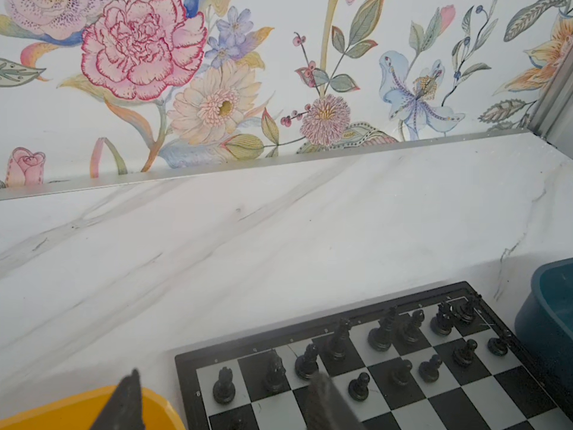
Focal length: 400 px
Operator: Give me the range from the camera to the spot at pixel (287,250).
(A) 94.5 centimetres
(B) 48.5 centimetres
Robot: B
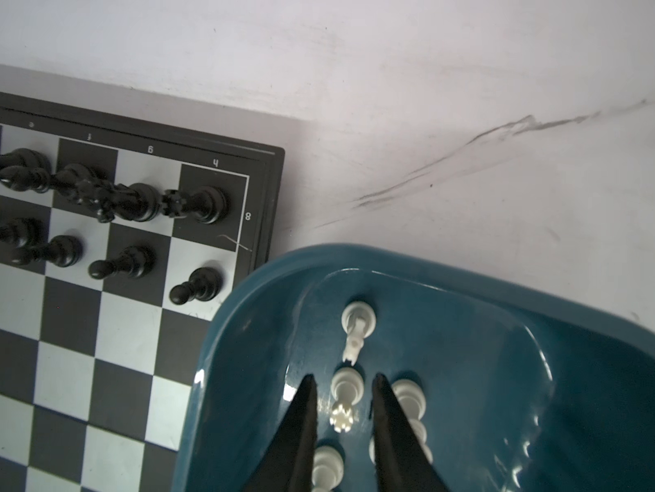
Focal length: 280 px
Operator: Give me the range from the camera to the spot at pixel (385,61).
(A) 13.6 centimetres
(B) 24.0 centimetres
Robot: A
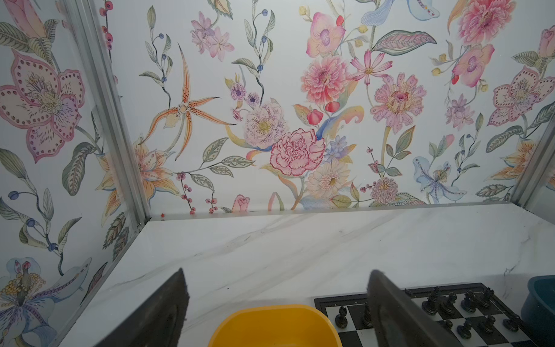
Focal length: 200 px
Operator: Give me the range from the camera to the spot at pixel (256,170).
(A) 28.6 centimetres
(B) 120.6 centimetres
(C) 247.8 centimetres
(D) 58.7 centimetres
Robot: D
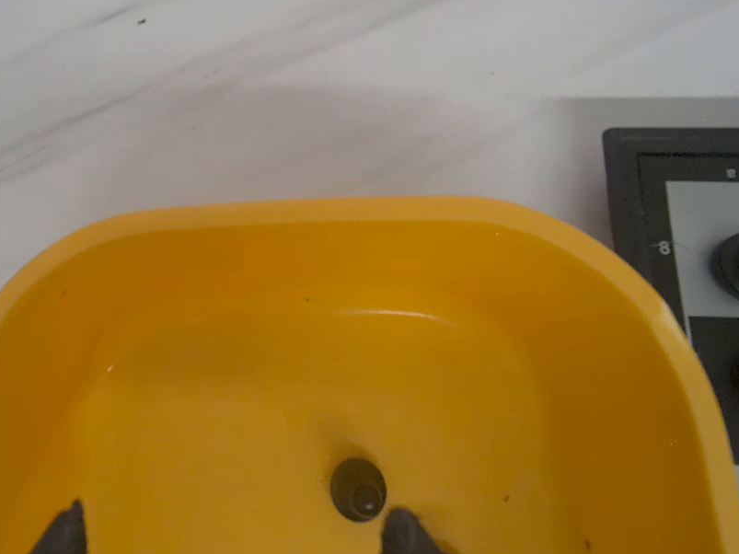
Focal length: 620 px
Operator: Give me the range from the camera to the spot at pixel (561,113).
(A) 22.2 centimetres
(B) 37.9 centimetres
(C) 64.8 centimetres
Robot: A
